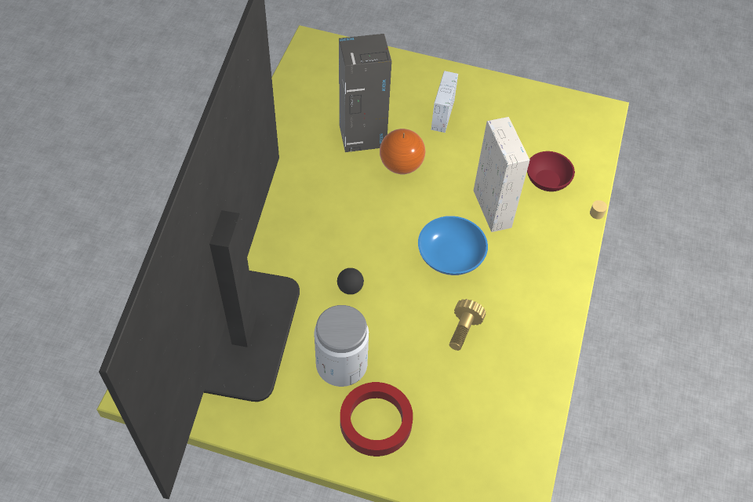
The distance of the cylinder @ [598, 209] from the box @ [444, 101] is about 1.1 ft.
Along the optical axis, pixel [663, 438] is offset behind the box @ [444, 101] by 1.7 ft.
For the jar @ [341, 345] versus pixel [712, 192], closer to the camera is the jar @ [341, 345].
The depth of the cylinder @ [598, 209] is 4.9 ft.
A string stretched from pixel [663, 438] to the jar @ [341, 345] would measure 3.8 ft.
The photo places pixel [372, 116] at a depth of 5.0 ft.
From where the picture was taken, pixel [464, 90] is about 5.5 ft away.
